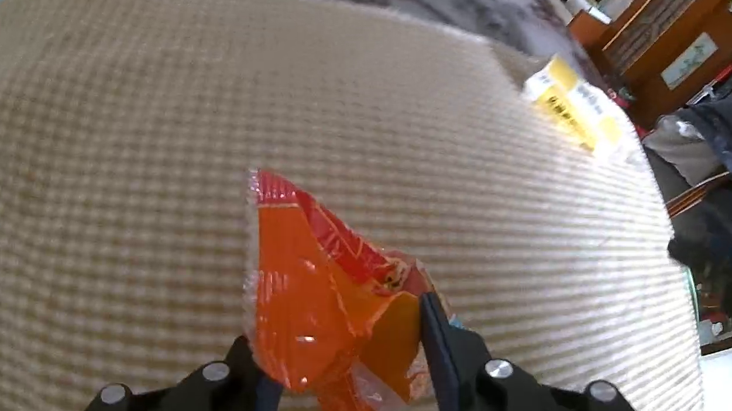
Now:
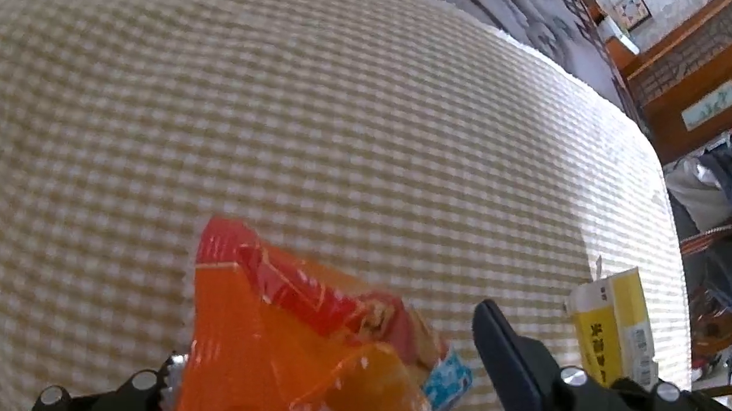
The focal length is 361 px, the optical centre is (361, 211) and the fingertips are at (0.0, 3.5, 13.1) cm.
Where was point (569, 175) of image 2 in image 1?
[530, 149]
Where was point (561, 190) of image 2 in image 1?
[524, 165]
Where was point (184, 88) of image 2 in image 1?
[160, 128]
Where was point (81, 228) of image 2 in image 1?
[90, 257]
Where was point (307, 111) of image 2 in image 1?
[268, 132]
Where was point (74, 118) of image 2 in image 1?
[71, 167]
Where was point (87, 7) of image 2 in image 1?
[67, 68]
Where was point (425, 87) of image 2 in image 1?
[380, 93]
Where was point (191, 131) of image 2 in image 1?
[170, 163]
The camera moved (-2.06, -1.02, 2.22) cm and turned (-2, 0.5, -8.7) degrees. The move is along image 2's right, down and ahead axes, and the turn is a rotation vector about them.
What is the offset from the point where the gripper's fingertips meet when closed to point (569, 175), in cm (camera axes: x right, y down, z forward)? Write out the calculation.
In image 1: (530, 149)
Lens distortion: too large to triangulate
Depth ~ 26.1 cm
Right of the camera ~ 17.2 cm
Down from the camera ~ -3.0 cm
From the fingertips = (right, down, depth) - fingertips = (17.2, -3.0, 26.1) - (0.0, 3.5, 13.1) = (17.2, -6.5, 13.0) cm
Would closing now pinch that exact spot? no
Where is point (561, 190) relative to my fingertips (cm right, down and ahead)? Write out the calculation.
In image 1: (524, 165)
Lens distortion: too large to triangulate
Depth ~ 25.0 cm
Right of the camera ~ 15.6 cm
Down from the camera ~ -1.6 cm
From the fingertips = (right, down, depth) - fingertips = (15.6, -1.6, 25.0) - (0.0, 3.5, 13.1) = (15.6, -5.1, 11.9) cm
Would closing now pinch that exact spot? no
